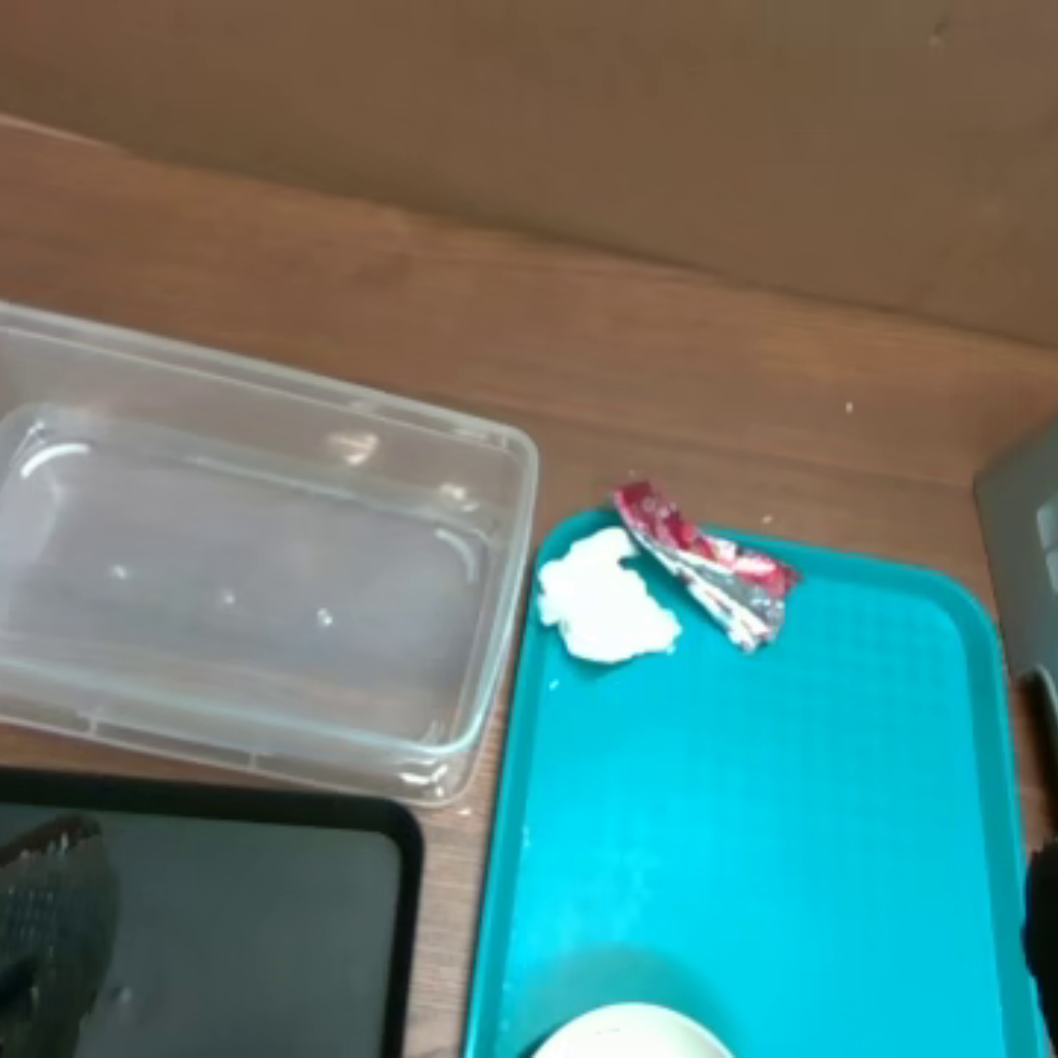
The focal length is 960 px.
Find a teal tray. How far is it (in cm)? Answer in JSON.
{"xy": [759, 850], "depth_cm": 53.5}
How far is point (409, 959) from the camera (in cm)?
46.5
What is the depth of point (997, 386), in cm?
74.8
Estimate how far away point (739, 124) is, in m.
0.633
